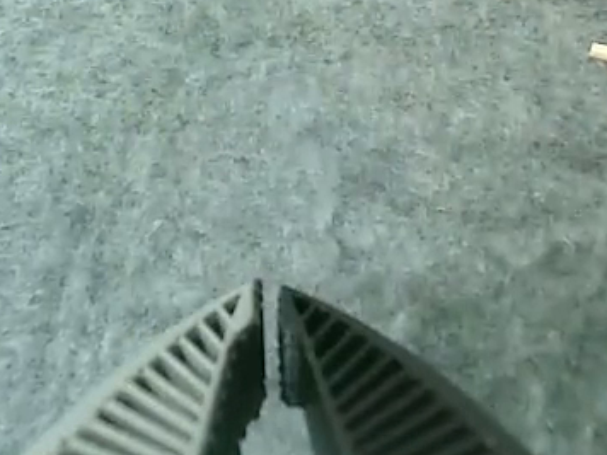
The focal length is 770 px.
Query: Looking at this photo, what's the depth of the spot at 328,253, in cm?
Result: The camera is 19.0 centimetres from the spot at 328,253.
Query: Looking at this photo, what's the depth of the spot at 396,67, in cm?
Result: The camera is 21.5 centimetres from the spot at 396,67.
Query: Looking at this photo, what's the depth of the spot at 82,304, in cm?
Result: The camera is 18.5 centimetres from the spot at 82,304.
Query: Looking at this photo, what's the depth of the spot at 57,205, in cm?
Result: The camera is 19.7 centimetres from the spot at 57,205.
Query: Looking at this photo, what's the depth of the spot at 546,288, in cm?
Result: The camera is 18.5 centimetres from the spot at 546,288.
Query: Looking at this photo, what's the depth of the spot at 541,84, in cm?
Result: The camera is 21.1 centimetres from the spot at 541,84.
